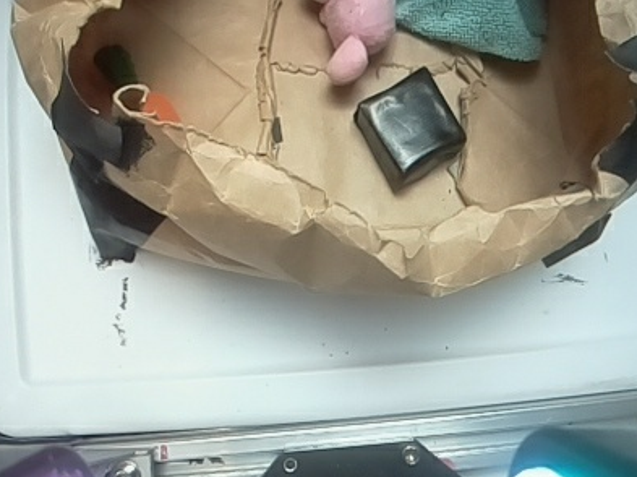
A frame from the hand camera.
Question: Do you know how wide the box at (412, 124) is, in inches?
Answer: 1.8 in, roughly.

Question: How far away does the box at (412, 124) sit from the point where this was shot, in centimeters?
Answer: It's 27.6 cm away.

